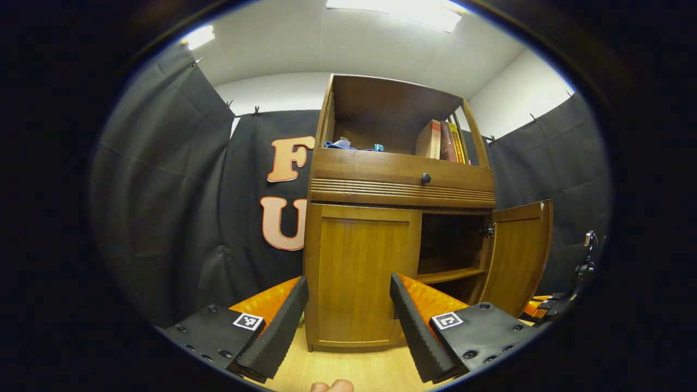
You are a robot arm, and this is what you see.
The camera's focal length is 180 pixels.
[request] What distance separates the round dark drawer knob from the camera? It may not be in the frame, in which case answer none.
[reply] approximately 387 mm
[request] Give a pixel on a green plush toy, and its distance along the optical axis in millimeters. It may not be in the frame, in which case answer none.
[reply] none
